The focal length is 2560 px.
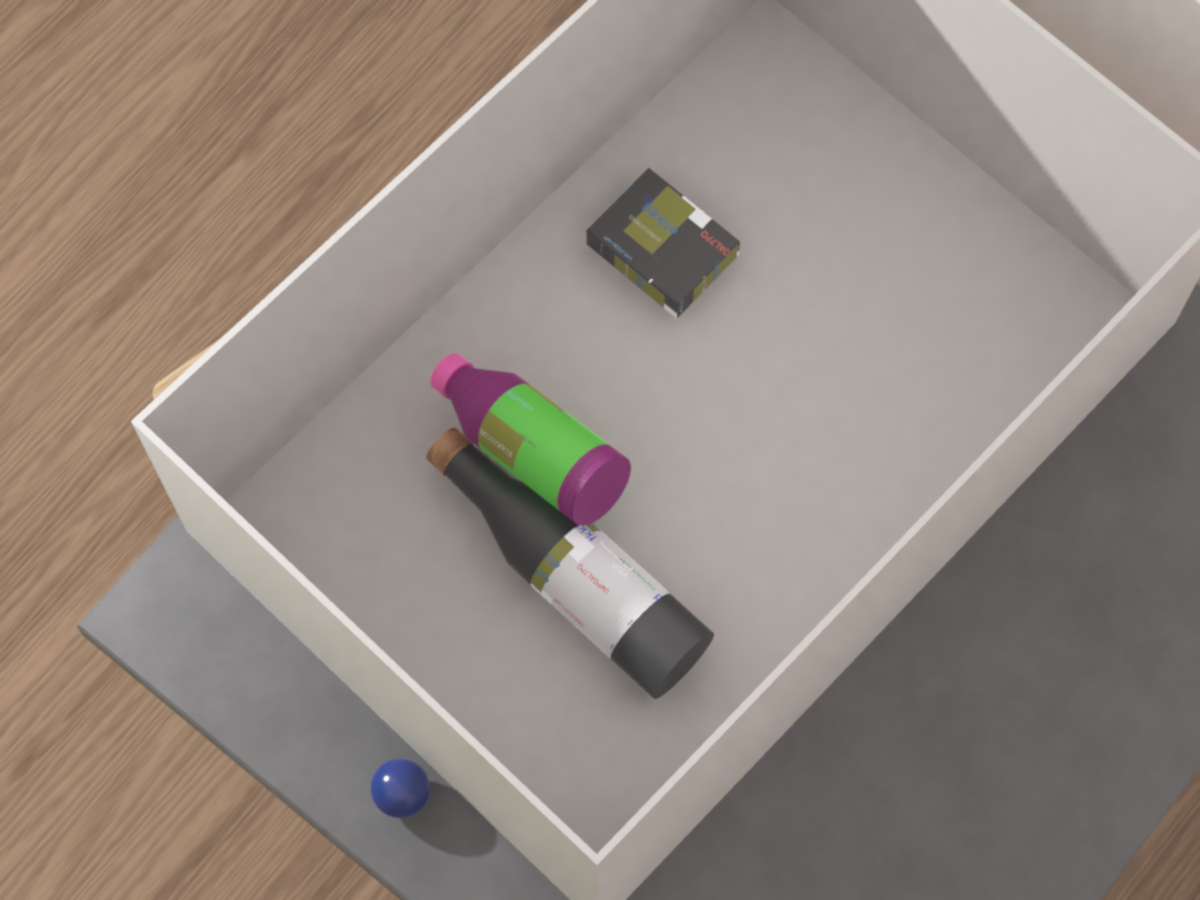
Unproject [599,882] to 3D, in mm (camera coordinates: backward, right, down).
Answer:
(-1548, 0, 262)

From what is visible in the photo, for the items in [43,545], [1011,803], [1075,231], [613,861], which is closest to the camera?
[613,861]

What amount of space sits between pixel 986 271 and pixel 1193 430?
186mm

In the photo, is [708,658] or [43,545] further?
[43,545]

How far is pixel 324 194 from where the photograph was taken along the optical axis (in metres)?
2.63

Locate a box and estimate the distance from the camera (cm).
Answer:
(662, 242), 183.4 cm

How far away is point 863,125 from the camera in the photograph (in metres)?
1.89

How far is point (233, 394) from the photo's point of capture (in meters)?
1.67

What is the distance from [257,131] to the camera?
2.66 metres

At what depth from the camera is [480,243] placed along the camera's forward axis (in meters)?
1.83

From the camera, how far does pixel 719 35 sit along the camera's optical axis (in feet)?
6.30

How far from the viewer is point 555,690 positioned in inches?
68.82

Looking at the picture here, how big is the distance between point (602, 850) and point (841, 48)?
0.70 metres

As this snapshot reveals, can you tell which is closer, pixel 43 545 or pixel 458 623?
pixel 458 623

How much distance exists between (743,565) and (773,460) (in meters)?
0.08

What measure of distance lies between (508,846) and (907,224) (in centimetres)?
53.8

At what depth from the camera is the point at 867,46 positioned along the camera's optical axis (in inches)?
73.74

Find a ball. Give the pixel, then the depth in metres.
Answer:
[400, 788], 1.689 metres

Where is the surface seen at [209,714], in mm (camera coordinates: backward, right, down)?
(-1747, -267, 181)
